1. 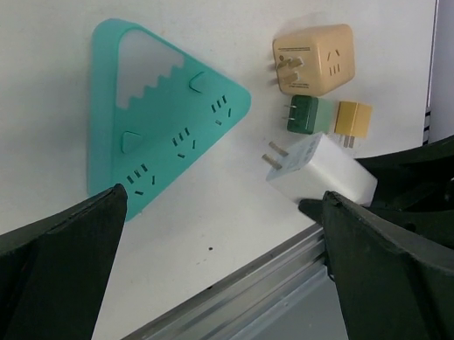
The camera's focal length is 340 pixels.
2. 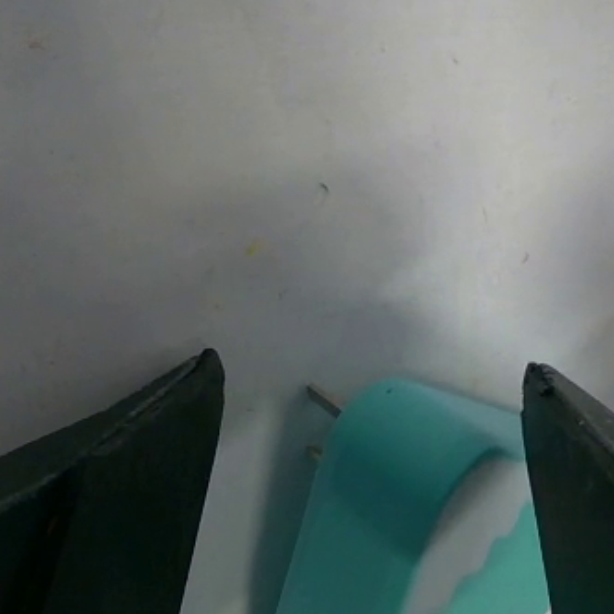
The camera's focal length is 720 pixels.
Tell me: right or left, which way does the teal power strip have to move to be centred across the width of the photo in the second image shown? left
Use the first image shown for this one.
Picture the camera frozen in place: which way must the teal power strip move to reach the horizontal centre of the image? right
